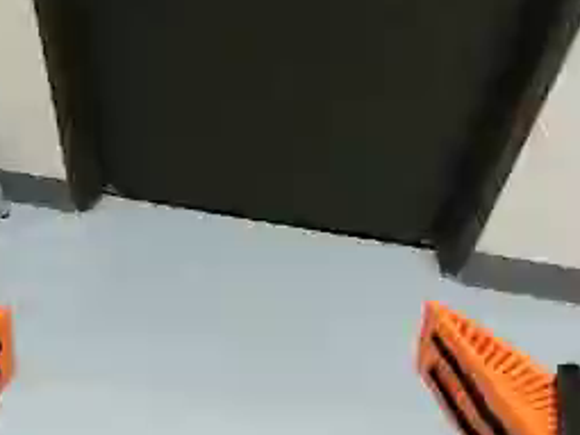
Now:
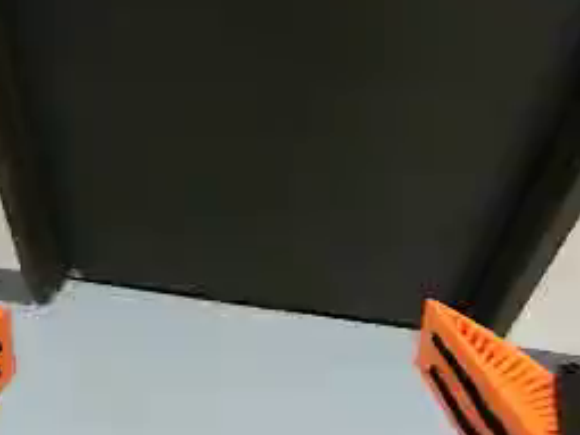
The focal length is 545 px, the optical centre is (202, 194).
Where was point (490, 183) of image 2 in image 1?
[462, 104]
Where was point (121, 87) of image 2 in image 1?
[155, 15]
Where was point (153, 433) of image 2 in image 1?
[171, 312]
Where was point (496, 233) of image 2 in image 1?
[469, 152]
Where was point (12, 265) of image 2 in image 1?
[60, 175]
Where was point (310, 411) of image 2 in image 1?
[305, 302]
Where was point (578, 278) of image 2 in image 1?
[537, 189]
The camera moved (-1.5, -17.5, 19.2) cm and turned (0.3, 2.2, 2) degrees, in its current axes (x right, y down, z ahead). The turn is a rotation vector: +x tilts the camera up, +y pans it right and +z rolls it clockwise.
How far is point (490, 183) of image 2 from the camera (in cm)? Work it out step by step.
In image 1: (462, 104)
Lens distortion: small
With the camera's turn undone = (462, 104) rotated by (-0.3, -2.2, -2) degrees = (433, 100)
Parallax in y = 100 − 183 = -83 px
Pixels from centre = 100 − 194 = -94 px
Depth = (focal length × move down − pixels from centre × move ahead) / parallax = (545 × (-17.5) − (-94) × 19.2) / (-83) = (-9537.5 − (-1804.8)) / (-83) = -7732.7 / (-83) = 93.2 cm
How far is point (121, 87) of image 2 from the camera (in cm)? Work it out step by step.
In image 1: (155, 15)
Lens distortion: small
With the camera's turn undone = (155, 15) rotated by (-0.3, -2.2, -2) degrees = (128, 20)
Parallax in y = 20 − 87 = -67 px
Pixels from centre = 20 − 194 = -174 px
Depth = (focal length × move down − pixels from centre × move ahead) / parallax = (545 × (-17.5) − (-174) × 19.2) / (-67) = (-9537.5 − (-3340.8)) / (-67) = -6196.7 / (-67) = 92.5 cm
